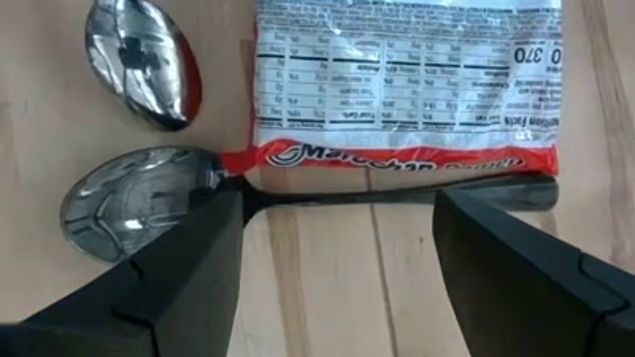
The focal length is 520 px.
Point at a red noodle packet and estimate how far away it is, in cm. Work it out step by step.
Pixel: (407, 26)
Opposite edges: (257, 16), (563, 30)
Size in the image = √((563 - 257)² + (30 - 16)²) = 306 px
True size ≈ 11.7 cm
Depth = focal length × true size / size in the image = 520 × 11.7 / 306 = 19.9 cm
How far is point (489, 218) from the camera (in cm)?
9.5
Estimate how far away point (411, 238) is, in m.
0.221
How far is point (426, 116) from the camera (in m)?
0.193
